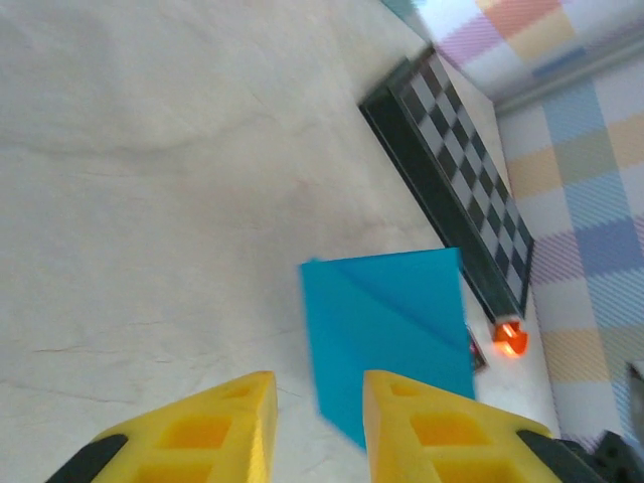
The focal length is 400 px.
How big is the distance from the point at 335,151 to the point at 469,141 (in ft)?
0.83

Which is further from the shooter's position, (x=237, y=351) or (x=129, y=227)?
(x=237, y=351)

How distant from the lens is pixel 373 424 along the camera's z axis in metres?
0.08

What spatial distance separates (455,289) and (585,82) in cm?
77.4

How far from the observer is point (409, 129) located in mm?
437

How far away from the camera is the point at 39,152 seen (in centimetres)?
21.0

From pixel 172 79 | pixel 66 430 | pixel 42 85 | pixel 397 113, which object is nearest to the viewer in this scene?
pixel 66 430

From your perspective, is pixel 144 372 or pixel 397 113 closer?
pixel 144 372

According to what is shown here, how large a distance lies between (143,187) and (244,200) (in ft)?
0.25

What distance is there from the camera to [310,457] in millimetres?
286

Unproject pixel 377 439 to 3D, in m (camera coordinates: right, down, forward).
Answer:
(0.012, 0.039, 0.077)

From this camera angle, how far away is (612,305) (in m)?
0.66

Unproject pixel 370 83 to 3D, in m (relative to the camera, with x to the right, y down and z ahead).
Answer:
(0.066, -0.194, 0.477)

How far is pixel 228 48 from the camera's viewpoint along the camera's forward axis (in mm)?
325

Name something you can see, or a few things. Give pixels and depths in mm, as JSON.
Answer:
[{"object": "paper", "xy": [392, 327], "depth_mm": 218}]

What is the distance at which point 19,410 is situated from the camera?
180 mm

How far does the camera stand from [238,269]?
0.923 ft

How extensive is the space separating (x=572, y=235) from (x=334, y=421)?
2.210 ft
